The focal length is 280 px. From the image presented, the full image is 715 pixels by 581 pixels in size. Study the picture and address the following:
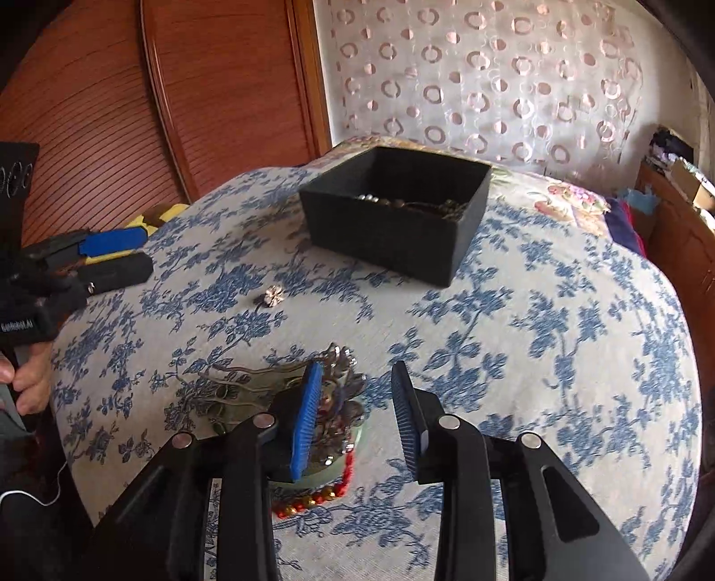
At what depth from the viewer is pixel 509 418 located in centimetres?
12.2

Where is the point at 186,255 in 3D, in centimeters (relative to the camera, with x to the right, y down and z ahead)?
(-19.1, -5.2, 26.5)

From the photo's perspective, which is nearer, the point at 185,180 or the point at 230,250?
the point at 230,250

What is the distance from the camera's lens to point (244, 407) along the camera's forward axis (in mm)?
144

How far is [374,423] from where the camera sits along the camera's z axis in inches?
5.21

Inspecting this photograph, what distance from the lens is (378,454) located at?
0.12 meters

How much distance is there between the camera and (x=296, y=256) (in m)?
0.23

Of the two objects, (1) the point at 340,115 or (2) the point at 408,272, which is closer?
(2) the point at 408,272

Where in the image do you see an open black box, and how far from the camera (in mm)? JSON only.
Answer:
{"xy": [397, 219], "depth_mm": 171}

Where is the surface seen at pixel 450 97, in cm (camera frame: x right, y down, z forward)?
(65.5, -141.9, 144.5)

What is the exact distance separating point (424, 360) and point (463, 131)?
2039 mm

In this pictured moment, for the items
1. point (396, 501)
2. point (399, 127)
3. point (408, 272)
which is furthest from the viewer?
point (399, 127)

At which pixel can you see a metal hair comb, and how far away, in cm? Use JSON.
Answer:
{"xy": [232, 385], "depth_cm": 15.4}

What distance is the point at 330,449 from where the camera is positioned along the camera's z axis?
0.372ft

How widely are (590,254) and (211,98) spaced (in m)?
1.11

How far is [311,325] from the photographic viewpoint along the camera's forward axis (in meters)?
0.18

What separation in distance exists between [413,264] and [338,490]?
150 mm

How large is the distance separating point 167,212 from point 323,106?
75.06 inches

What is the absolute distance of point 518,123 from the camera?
4.360 ft

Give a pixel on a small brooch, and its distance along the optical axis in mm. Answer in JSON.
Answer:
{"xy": [271, 296], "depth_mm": 193}

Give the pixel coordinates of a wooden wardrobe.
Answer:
[134, 90]
